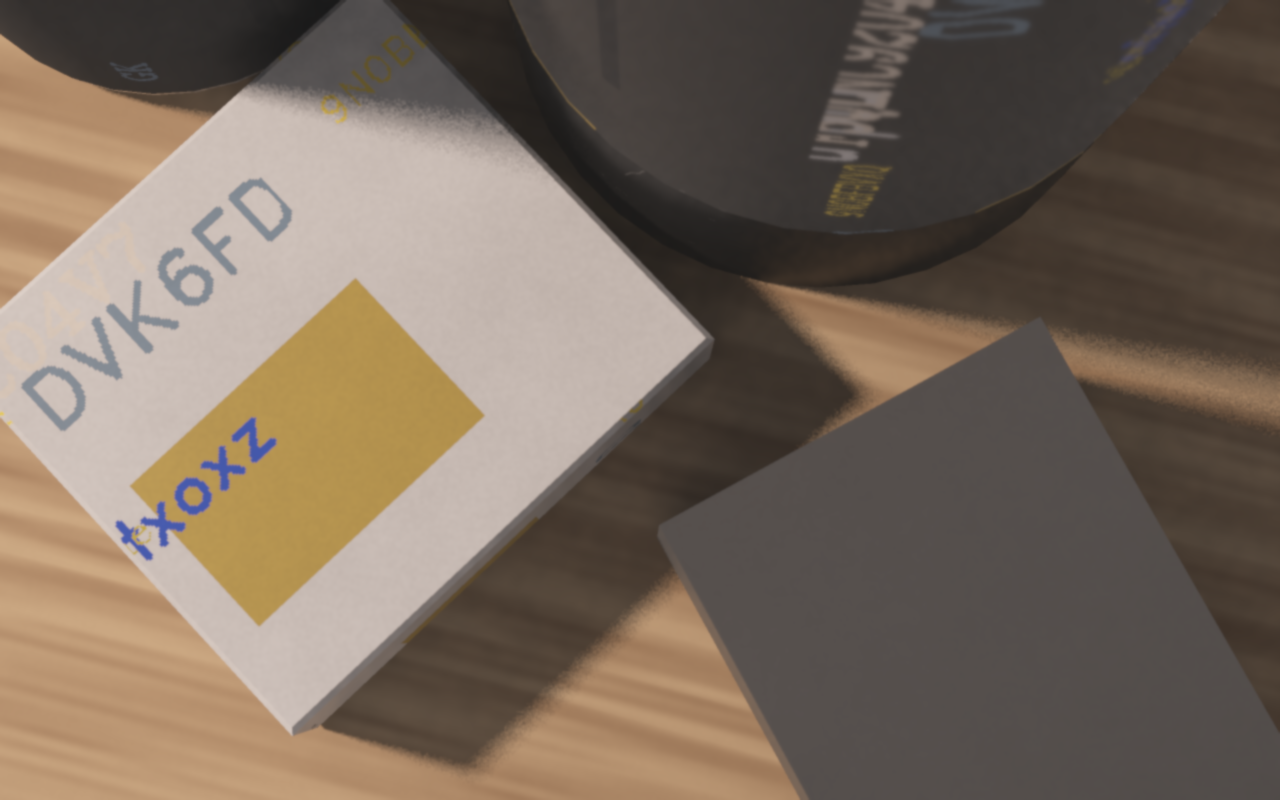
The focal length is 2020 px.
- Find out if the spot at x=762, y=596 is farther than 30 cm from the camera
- no
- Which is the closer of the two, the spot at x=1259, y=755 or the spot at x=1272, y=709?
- The spot at x=1259, y=755 is nearer the lens.
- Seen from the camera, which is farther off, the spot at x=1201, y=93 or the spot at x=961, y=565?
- I think the spot at x=1201, y=93.
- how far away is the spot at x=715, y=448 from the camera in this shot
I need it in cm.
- Roughly 28.0 cm.
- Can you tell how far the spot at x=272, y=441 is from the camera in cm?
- About 25.9 cm.
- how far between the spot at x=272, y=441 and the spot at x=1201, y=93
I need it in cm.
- Around 13.8 cm, point to point.
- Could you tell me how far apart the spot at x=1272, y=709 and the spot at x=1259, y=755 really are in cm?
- Around 4.0 cm, point to point.
